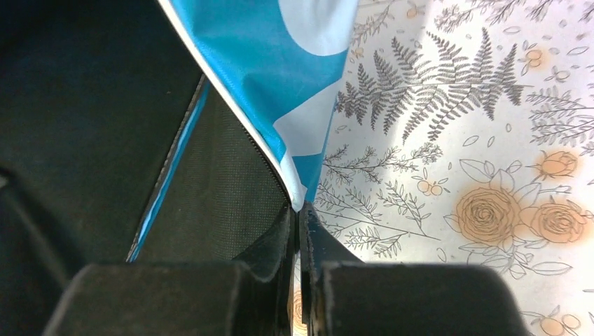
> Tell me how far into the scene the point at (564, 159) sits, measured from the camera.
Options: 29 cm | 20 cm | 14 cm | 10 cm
20 cm
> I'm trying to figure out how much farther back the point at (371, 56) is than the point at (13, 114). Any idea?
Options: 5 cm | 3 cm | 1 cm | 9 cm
9 cm
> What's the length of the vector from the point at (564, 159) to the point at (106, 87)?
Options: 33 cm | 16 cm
33 cm
